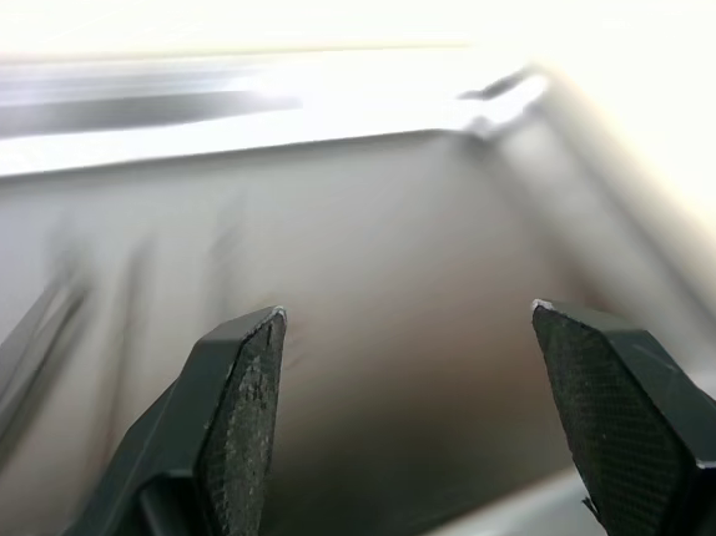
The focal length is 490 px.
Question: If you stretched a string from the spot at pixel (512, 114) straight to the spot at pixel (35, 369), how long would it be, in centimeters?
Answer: about 24.5 cm

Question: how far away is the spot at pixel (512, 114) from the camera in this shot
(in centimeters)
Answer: about 26.5 cm

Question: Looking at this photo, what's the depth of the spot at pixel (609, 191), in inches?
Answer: about 8.9 in

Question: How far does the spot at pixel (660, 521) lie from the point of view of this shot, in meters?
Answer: about 0.060 m

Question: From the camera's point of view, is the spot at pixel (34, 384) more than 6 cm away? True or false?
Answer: true

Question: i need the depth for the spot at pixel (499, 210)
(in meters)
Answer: about 0.223 m

